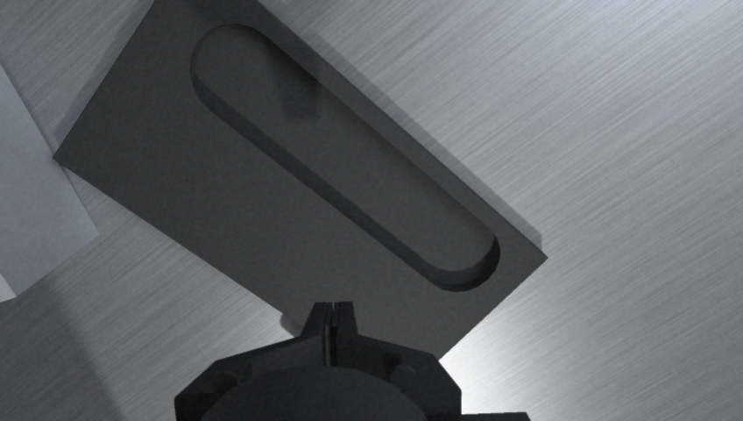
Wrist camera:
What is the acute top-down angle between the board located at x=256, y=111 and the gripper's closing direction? about 42 degrees
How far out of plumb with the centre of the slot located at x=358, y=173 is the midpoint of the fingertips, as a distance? about 1.5 in
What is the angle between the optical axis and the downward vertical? about 20 degrees
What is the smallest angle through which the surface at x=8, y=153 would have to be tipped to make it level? about 90 degrees
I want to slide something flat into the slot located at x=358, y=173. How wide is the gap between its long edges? about 1.4 in
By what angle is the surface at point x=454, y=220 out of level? about 0 degrees
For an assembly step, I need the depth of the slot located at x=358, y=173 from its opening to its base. about 0.3 in
